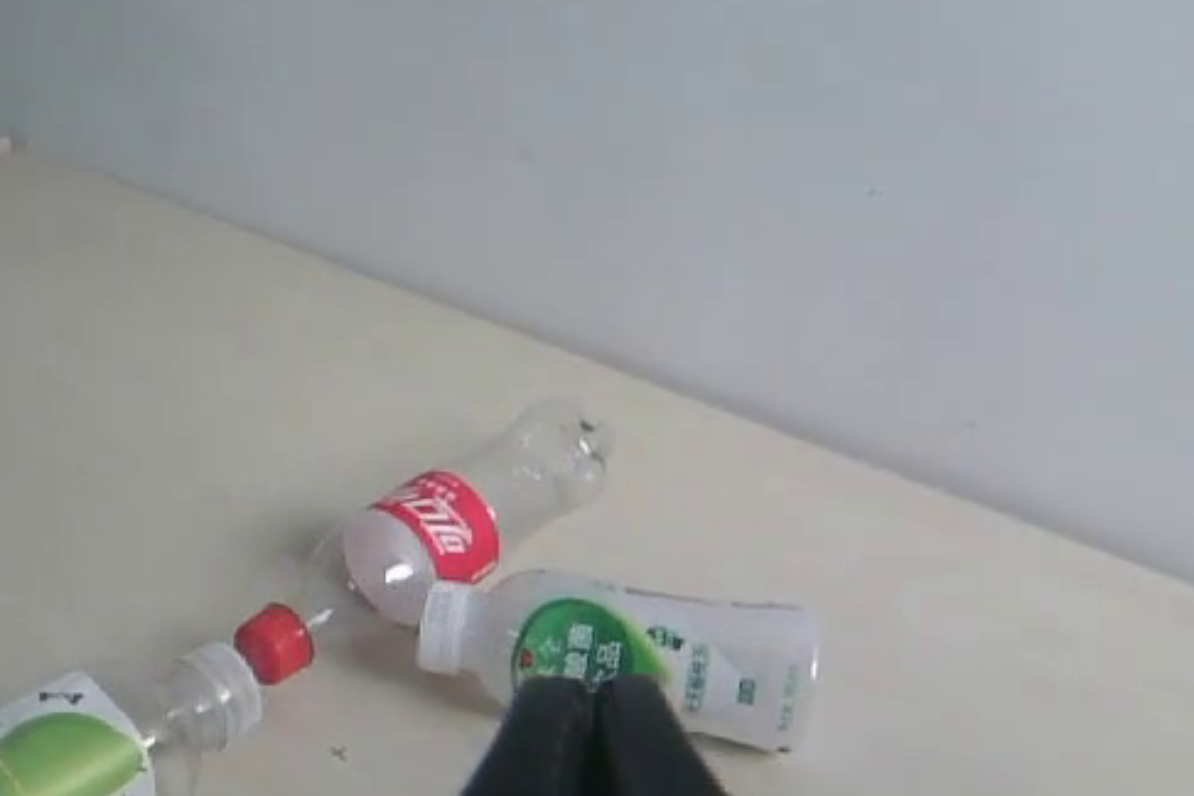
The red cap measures 2.7 centimetres across.
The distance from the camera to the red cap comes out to 51.8 centimetres.
